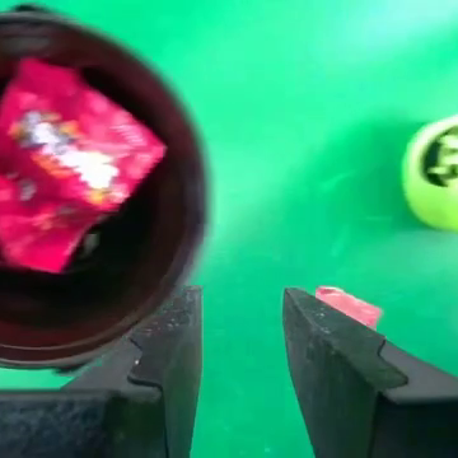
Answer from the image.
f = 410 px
To grasp the red packet at pixel (66,138), the gripper must open about 8 cm.
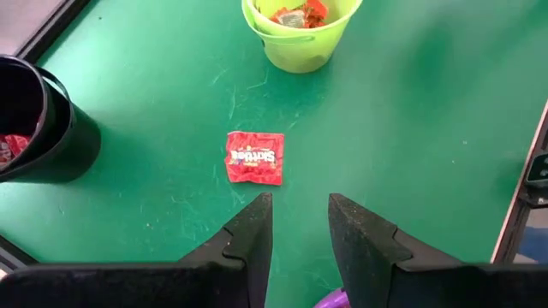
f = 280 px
To grasp the red candy packet at pixel (253,161), the gripper must open about 7 cm.
